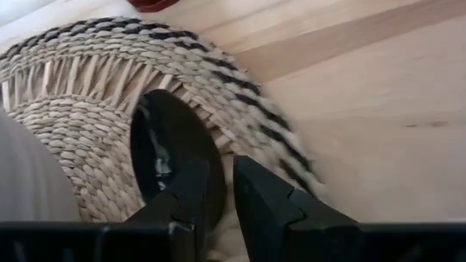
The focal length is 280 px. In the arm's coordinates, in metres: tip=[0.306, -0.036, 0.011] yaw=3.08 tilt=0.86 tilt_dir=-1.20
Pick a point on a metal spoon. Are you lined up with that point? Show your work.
Metal spoon: pixel (171, 152)
Where the gripper would land if lowered straight down: (241, 172)
Error right in the picture ≈ -0.020 m
Error up in the picture ≈ 0.005 m
Picture right, in the arm's axes = (cos(yaw), sin(yaw)) = (cos(3.08), sin(3.08)) = (-0.998, 0.062)
Picture up, in the arm's axes = (-sin(yaw), cos(yaw)) = (-0.062, -0.998)
Move = error right * picture right + error up * picture up = -0.020 * (-0.998, 0.062) + 0.005 * (-0.062, -0.998) = (0.020, -0.006) m
New position = tip + move = (0.306, -0.036) + (0.020, -0.006) = (0.326, -0.042) m
Distance to move = sqrt(0.020^2 + (-0.006)^2) = 0.021 m
Lined up (within 0.02 m)? 0.021 >= 0.02, so no
